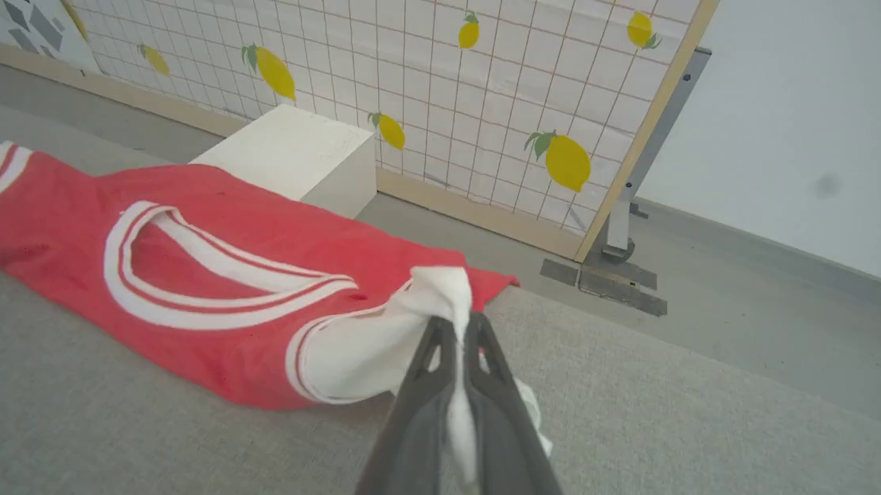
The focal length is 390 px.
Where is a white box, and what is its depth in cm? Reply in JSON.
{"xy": [293, 152], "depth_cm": 71.6}
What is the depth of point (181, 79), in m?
0.877
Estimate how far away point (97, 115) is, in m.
0.997
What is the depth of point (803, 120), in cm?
64.6
